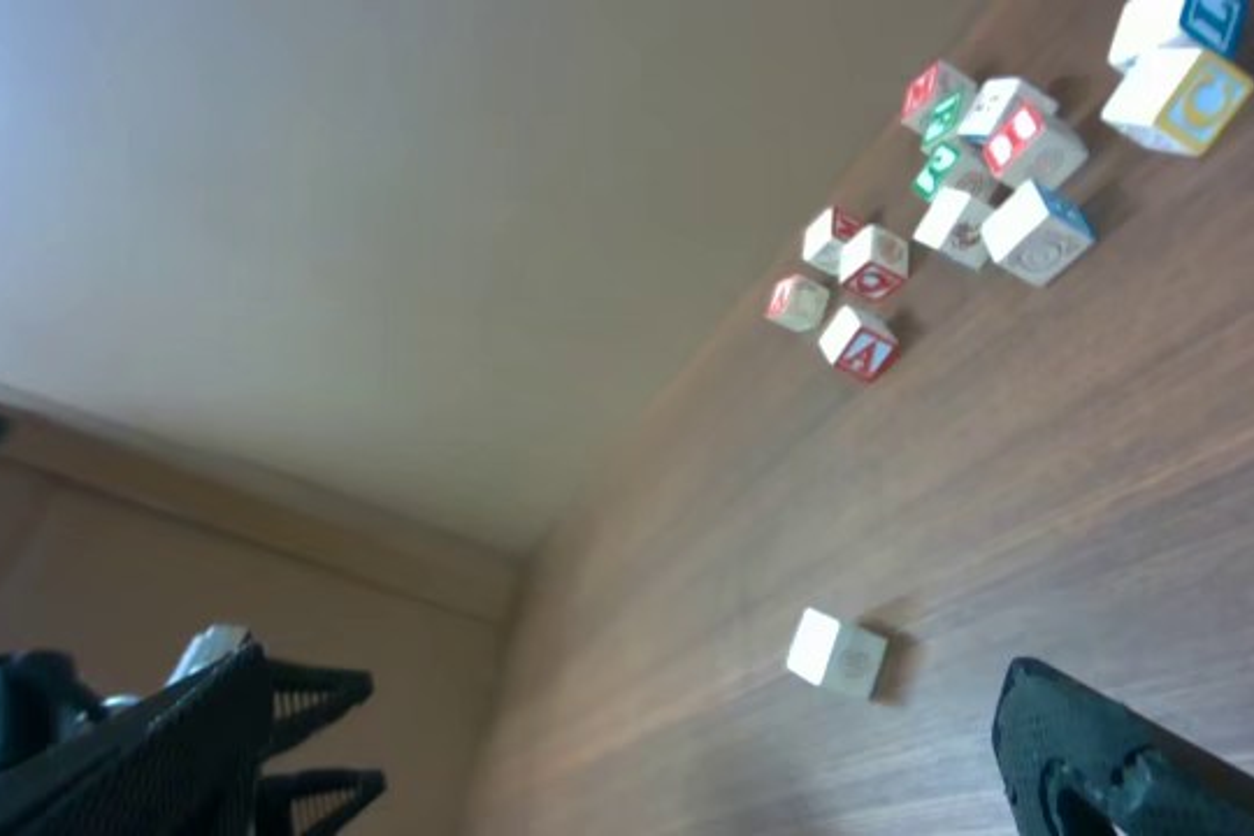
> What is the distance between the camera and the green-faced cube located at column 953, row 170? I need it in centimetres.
40.0 centimetres.
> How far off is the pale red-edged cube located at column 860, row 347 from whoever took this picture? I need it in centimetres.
43.3 centimetres.
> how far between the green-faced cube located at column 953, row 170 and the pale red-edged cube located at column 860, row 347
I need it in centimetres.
10.5 centimetres.
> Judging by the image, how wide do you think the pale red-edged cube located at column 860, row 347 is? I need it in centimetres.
4.2 centimetres.
